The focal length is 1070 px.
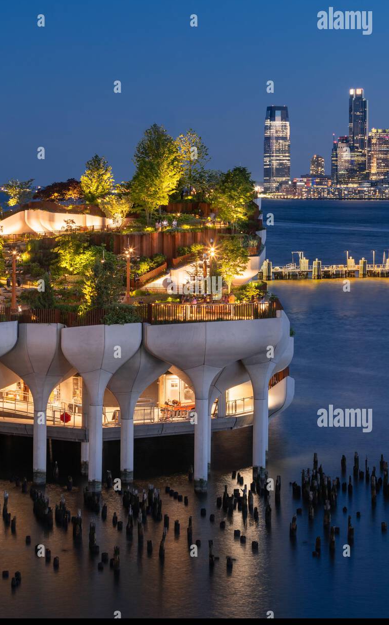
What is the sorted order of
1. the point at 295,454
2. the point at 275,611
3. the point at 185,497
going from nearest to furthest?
the point at 275,611, the point at 185,497, the point at 295,454

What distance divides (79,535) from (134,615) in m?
7.26

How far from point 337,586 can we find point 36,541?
1362cm

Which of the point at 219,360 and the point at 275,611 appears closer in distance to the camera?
the point at 275,611

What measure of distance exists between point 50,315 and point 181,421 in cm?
979

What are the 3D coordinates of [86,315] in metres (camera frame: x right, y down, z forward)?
(-5.27, 0.14, 52.16)

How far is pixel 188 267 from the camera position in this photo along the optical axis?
72181 millimetres

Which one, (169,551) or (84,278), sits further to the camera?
(84,278)

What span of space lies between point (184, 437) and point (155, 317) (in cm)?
1400

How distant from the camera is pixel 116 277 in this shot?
55808mm

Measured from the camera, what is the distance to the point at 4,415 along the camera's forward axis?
5908 cm

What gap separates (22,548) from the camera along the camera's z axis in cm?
4756

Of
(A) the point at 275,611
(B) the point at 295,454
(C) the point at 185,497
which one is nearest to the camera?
(A) the point at 275,611

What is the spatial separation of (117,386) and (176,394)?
612cm

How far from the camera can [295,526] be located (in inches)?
1974

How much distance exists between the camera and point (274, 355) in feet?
185

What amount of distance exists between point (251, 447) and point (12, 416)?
14497 millimetres

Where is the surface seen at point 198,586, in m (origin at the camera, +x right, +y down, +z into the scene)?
(0.16, 11.43, 44.71)

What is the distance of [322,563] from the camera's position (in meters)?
47.9

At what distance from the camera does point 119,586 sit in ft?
146

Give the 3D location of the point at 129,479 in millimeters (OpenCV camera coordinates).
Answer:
(-3378, 8609, 55271)

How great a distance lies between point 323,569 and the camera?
47.2 metres
